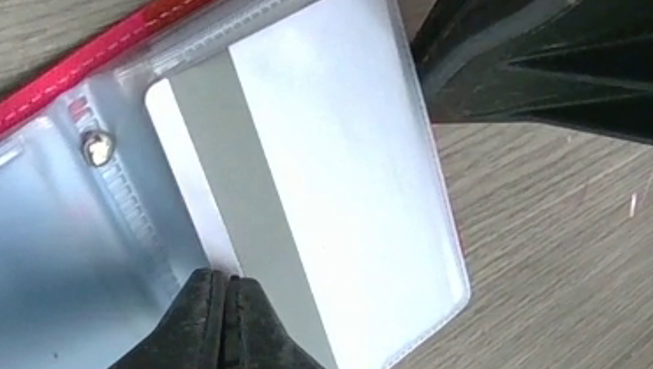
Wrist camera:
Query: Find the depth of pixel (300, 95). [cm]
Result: 14.7 cm
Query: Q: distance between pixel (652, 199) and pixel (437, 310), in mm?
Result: 141 mm
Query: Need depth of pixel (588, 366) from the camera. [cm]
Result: 28.7 cm
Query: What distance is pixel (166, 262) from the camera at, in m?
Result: 0.146 m
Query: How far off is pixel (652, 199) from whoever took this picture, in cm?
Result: 29.2 cm
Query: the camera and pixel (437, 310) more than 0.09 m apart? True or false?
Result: true
